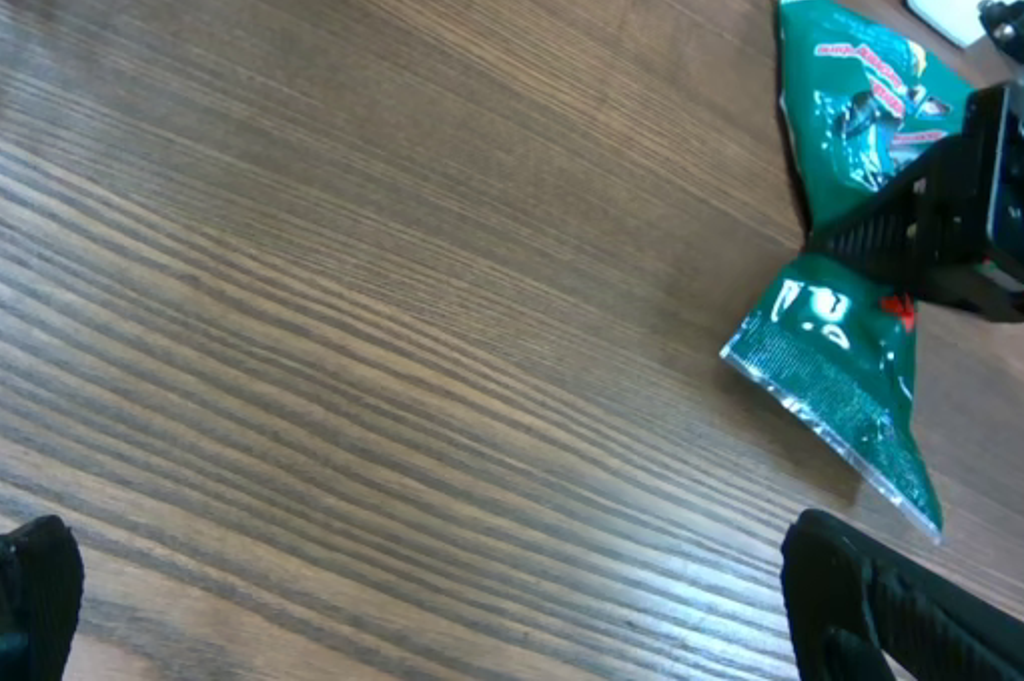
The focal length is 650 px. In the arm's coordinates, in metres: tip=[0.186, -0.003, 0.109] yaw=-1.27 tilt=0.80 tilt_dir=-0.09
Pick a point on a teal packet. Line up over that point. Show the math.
Teal packet: at (820, 347)
Going straight down, the gripper lands at: (294, 521)
Offset right in the picture ≈ 0.221 m
Offset up in the picture ≈ 0.075 m
Picture right, in the arm's axes = (cos(yaw), sin(yaw)) = (cos(-1.27), sin(-1.27)) = (0.296, -0.955)
Picture up, in the arm's axes = (-sin(yaw), cos(yaw)) = (0.955, 0.296)
Move = offset right × picture right + offset up × picture up = 0.221 × (0.296, -0.955) + 0.075 × (0.955, 0.296) = (0.137, -0.189) m
Target = tip + move = (0.186, -0.003) + (0.137, -0.189) = (0.323, -0.192) m
Distance to move = √(0.137² + (-0.189)²) = 0.233 m
Lined up already (within 0.02 m)? 0.233 ≥ 0.02, so no
